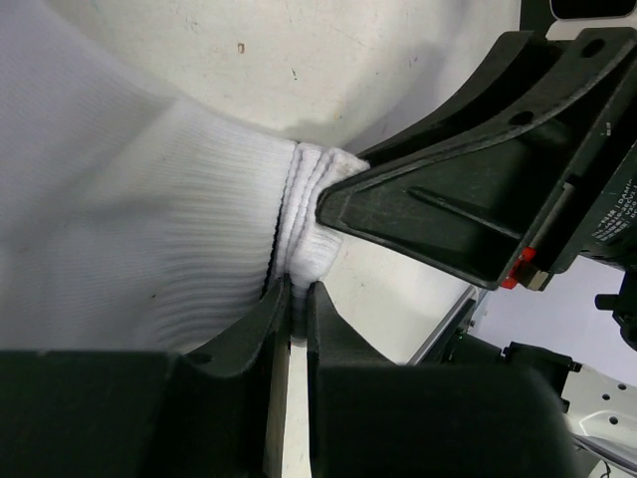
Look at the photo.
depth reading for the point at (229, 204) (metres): 0.128
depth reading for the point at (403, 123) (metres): 0.215
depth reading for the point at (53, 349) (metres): 0.097
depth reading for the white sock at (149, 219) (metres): 0.107
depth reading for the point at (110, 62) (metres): 0.085
